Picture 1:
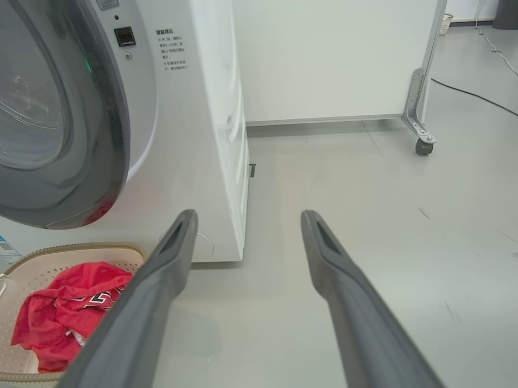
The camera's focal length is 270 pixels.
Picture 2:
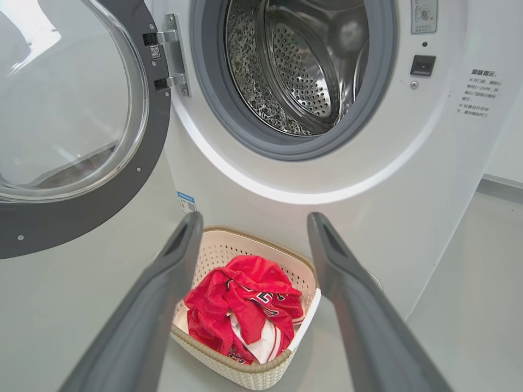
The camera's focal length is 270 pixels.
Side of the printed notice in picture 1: left.
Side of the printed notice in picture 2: right.
